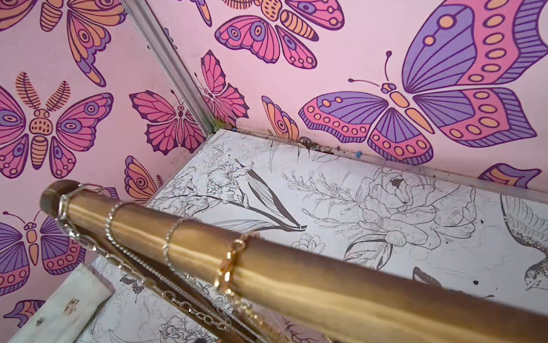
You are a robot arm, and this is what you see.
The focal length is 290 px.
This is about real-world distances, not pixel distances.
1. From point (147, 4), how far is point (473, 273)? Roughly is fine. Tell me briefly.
From point (147, 4) to point (473, 273) it is 0.65m.
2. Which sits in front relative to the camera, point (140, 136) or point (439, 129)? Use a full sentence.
Of point (140, 136) and point (439, 129), nearest the camera position is point (439, 129).
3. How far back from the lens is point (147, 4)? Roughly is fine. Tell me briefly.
In camera coordinates, point (147, 4) has a depth of 0.57m.
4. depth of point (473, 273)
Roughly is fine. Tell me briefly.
In camera coordinates, point (473, 273) has a depth of 0.28m.
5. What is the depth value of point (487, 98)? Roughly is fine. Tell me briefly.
Point (487, 98) lies at roughly 0.30m from the camera.
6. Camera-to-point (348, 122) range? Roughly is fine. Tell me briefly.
The camera depth at point (348, 122) is 0.45m.
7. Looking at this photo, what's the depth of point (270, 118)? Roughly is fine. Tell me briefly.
The distance from the camera to point (270, 118) is 0.57m.
